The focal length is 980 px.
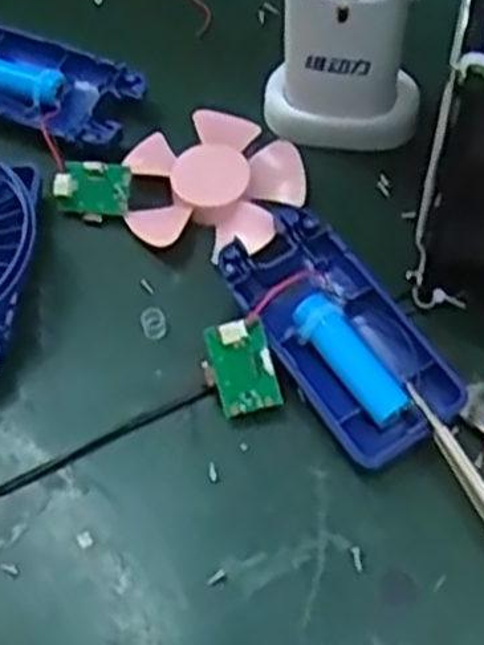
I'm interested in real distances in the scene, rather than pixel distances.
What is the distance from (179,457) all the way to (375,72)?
0.531ft

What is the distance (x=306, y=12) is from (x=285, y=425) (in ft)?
0.485

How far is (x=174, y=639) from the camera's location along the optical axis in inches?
12.19

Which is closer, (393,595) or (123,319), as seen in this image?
(393,595)

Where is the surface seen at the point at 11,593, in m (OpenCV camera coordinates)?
(-0.073, 0.085, 0.317)

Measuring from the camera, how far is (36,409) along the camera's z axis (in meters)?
0.352

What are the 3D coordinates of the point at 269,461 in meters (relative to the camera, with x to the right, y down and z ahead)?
(0.009, 0.046, 0.337)

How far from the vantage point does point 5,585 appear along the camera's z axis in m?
0.318

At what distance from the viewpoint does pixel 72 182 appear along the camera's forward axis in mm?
385

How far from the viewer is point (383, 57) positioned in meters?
0.368

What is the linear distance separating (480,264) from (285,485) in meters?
0.103

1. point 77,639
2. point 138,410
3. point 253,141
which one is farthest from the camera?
point 253,141

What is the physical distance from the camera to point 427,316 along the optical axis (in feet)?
1.189

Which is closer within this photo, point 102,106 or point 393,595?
point 393,595

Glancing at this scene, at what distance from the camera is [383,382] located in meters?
0.343

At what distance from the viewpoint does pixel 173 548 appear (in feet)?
1.059

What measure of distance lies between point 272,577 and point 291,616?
13 millimetres

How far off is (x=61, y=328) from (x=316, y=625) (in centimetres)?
14.0

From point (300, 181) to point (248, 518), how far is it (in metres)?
0.133

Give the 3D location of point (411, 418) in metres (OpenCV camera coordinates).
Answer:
(0.055, 0.031, 0.332)

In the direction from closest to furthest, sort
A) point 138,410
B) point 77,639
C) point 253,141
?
point 77,639 < point 138,410 < point 253,141

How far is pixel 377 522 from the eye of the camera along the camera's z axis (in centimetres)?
32.8
